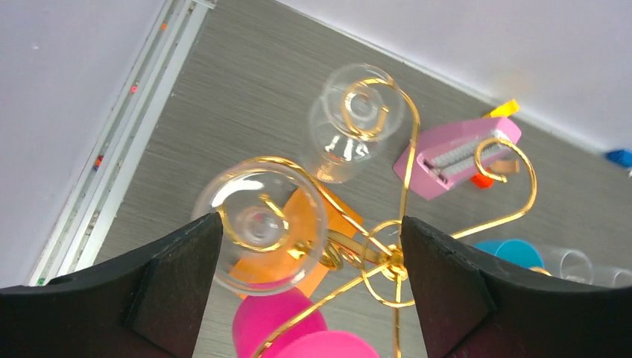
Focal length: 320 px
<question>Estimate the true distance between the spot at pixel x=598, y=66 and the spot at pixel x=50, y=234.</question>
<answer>89.8 cm</answer>
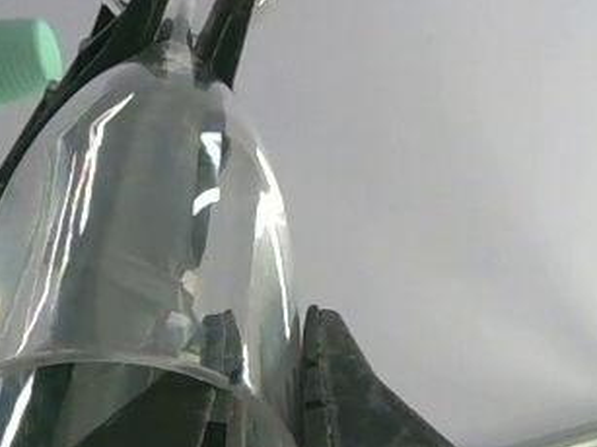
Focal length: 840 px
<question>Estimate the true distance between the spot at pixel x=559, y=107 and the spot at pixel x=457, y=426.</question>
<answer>35.0 cm</answer>
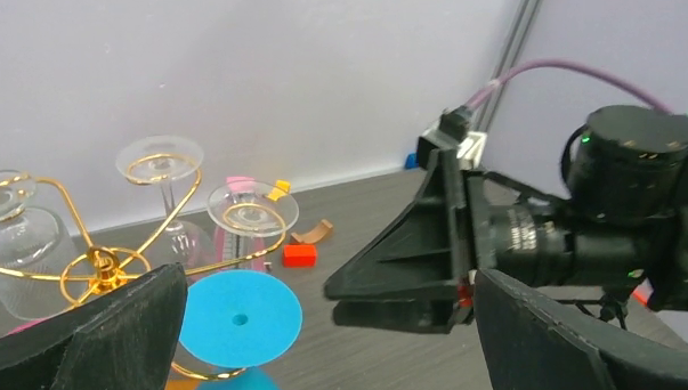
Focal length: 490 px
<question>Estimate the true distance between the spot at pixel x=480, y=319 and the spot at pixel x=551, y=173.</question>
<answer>97.4 cm</answer>
